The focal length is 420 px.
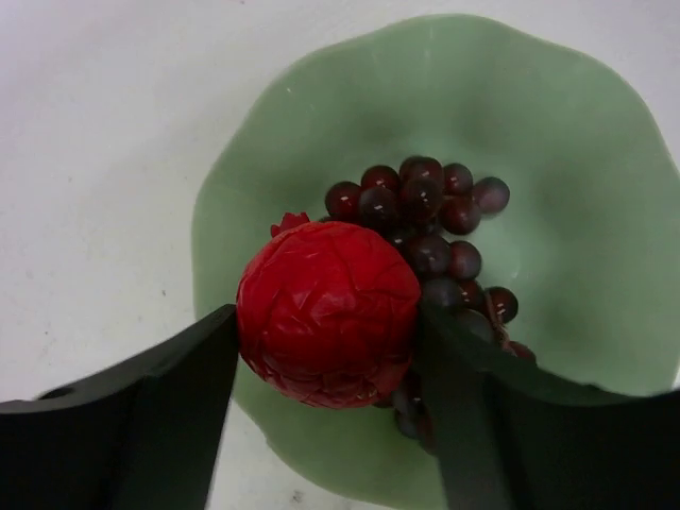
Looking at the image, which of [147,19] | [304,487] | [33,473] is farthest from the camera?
[147,19]

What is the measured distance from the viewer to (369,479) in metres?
0.198

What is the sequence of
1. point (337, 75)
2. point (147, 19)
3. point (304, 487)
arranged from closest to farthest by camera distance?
point (337, 75) < point (304, 487) < point (147, 19)

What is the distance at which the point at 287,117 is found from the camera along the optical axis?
209 millimetres

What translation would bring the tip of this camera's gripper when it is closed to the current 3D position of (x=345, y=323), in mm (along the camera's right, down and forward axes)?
(6, -1, -28)

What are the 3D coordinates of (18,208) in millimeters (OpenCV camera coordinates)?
(-244, -38, 312)

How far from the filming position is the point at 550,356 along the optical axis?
0.215 m

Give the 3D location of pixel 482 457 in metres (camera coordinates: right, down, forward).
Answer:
(0.027, 0.038, 0.079)

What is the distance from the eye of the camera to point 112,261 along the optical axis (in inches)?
11.61

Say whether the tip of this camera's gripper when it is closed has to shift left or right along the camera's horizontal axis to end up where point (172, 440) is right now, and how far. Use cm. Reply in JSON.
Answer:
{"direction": "left", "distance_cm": 3.1}

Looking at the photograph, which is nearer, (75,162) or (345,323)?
(345,323)

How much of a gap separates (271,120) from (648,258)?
0.183 meters

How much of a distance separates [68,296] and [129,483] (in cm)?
28.3

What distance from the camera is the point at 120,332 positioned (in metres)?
0.294

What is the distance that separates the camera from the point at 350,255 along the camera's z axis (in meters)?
0.129

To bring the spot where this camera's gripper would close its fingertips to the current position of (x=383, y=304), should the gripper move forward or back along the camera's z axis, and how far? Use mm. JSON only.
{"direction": "back", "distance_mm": 23}

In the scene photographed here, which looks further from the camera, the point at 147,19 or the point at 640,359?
the point at 147,19

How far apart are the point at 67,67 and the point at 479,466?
366 millimetres

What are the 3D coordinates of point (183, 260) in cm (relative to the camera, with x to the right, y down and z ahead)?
(-10.8, 0.1, 28.3)

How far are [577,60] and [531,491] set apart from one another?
18.0cm

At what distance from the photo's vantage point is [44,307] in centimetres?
30.7

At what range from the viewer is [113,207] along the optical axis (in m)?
0.295

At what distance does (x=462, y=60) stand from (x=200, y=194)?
0.144m

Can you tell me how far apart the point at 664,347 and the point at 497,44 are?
0.150 metres

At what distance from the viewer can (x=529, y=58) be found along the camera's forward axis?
7.27 inches

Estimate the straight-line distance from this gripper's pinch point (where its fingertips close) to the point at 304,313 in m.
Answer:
0.029
